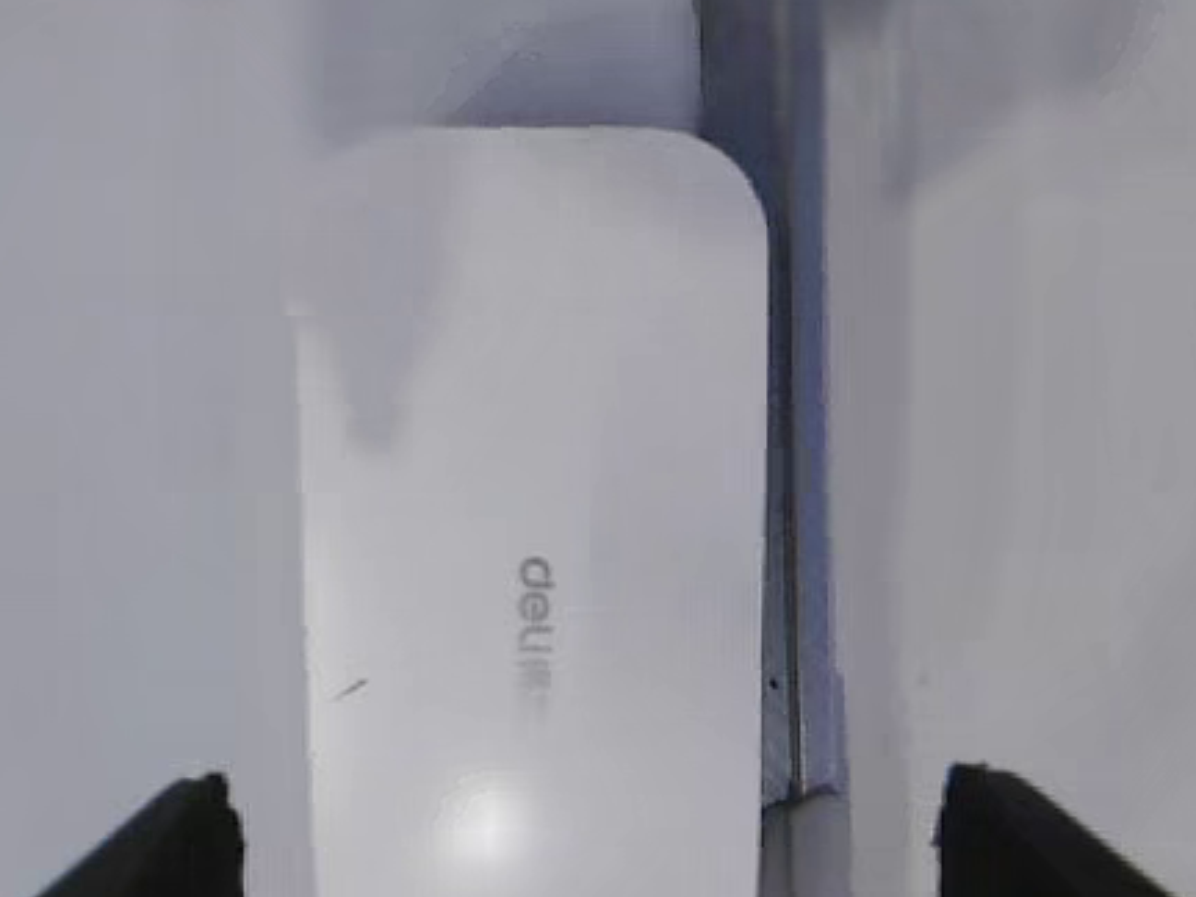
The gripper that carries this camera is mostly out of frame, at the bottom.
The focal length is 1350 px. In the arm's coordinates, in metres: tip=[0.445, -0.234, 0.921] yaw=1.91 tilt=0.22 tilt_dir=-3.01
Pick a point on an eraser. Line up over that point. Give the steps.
Eraser: pixel (530, 674)
Going straight down, the gripper lands at: (554, 681)
Error right in the image ~ -0.003 m
Error up in the image ~ 0.001 m
Image right, in the arm's axes = (cos(yaw), sin(yaw)) = (cos(1.91), sin(1.91)) = (-0.333, 0.943)
Image up, in the arm's axes = (-sin(yaw), cos(yaw)) = (-0.943, -0.333)
Move = error right * image right + error up * image up = -0.003 * (-0.333, 0.943) + 0.001 * (-0.943, -0.333) = (0.000, -0.003) m
Target = tip + move = (0.445, -0.234) + (0.000, -0.003) = (0.445, -0.237) m
Length of the move = sqrt(0.000**2 + (-0.003)**2) = 0.003 m
Lined up already (within 0.02 m)? 0.003 < 0.02, so yes
